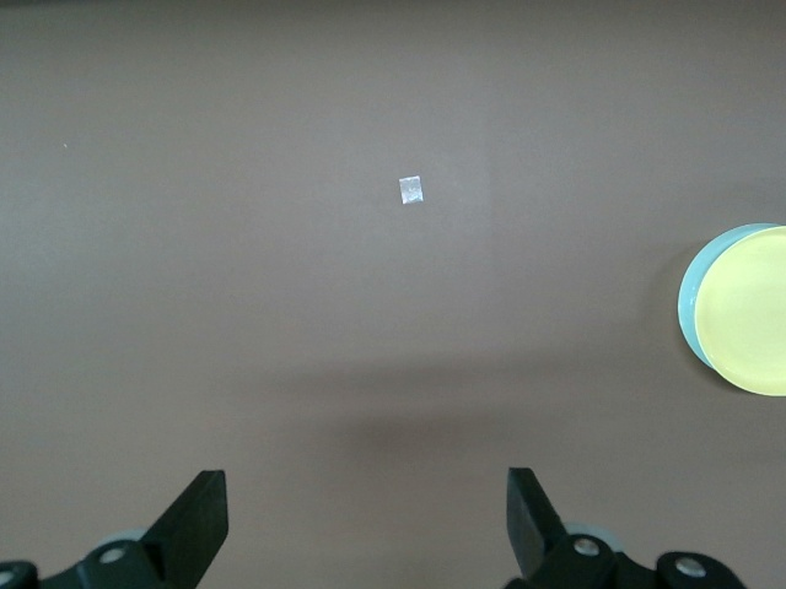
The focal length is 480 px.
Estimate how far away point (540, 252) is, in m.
0.550
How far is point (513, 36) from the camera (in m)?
0.532
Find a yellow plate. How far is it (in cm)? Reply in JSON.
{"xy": [741, 300], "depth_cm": 52.4}
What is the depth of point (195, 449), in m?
0.594
